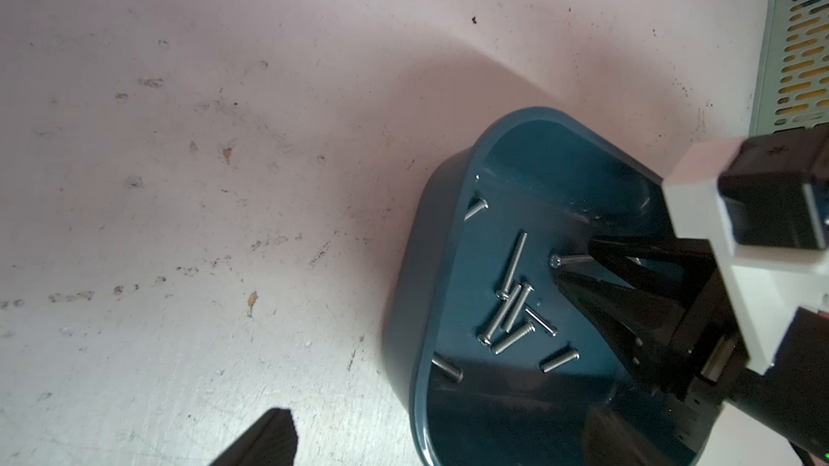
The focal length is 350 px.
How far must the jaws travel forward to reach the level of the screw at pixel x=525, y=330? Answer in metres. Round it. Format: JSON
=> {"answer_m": 0.12}
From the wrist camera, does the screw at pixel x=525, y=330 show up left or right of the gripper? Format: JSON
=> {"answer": "right"}
